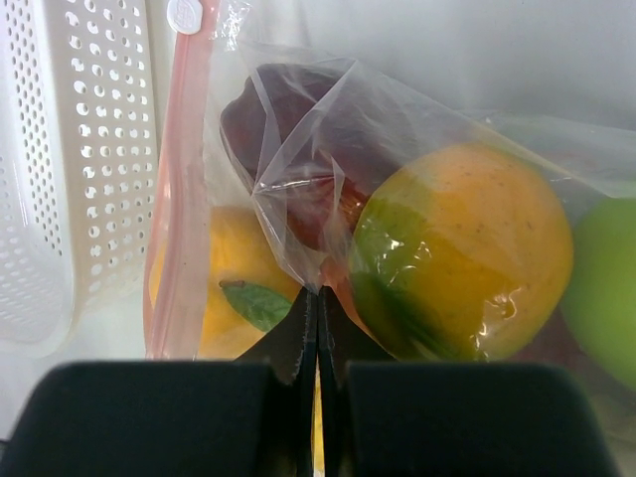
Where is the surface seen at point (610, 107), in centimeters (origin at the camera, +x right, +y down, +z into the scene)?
(12.3, -5.8, 16.4)

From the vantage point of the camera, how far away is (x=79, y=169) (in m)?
0.211

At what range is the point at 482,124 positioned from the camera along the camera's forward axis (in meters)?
0.184

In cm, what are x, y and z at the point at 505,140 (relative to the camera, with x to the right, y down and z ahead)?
(8.2, -4.6, 17.4)

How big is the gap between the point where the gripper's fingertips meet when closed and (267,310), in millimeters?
24

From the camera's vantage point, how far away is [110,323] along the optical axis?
1.144 ft

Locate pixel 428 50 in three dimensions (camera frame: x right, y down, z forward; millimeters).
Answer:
(53, -97, 194)

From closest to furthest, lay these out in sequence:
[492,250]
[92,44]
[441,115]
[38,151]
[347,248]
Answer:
[492,250] < [347,248] < [441,115] < [92,44] < [38,151]

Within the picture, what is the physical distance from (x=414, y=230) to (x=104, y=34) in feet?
0.734

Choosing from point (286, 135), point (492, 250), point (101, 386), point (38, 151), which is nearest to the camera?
point (101, 386)

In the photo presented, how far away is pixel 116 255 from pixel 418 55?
0.700 feet

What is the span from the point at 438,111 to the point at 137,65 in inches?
7.63

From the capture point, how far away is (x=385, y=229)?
0.118m

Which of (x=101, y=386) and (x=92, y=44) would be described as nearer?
(x=101, y=386)

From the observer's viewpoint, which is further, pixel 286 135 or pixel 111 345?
pixel 111 345

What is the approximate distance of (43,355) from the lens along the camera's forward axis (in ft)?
0.799

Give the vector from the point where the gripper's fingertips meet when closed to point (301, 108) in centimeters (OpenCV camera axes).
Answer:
(-0.7, -7.4, 1.0)

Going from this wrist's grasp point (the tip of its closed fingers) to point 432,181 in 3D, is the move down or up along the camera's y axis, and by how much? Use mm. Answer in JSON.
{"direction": "up", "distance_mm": 38}

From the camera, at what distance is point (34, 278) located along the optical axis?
344mm

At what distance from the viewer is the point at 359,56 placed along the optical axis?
20.9 cm

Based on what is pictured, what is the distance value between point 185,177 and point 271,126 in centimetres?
7.5

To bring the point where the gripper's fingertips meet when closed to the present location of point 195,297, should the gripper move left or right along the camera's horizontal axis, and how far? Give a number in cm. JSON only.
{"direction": "left", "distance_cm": 5.5}

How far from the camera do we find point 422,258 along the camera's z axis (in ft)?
0.363

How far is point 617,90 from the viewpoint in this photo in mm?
162

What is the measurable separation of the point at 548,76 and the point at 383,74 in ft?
0.254

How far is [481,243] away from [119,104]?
229 millimetres
